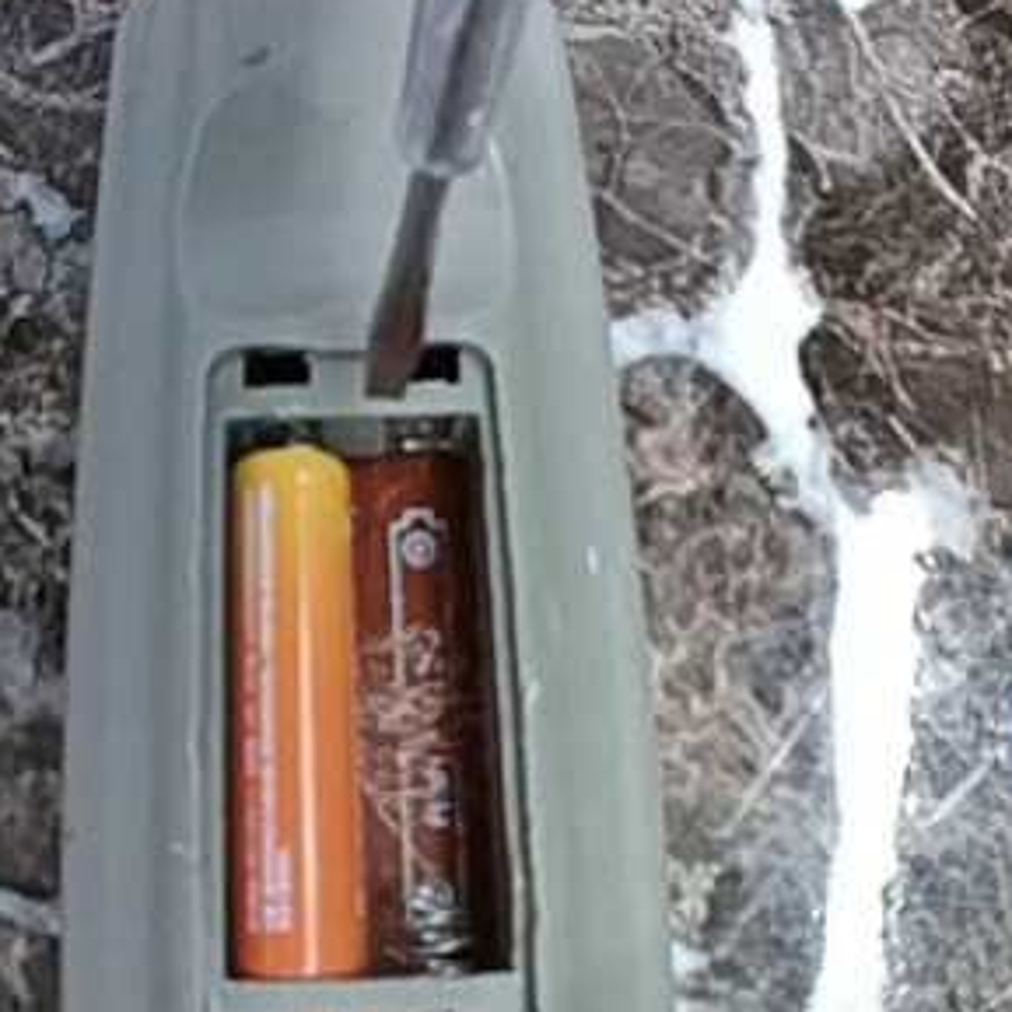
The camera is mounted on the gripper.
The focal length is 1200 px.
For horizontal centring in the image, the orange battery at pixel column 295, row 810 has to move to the right.
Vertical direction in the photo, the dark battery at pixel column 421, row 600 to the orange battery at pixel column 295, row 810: down.
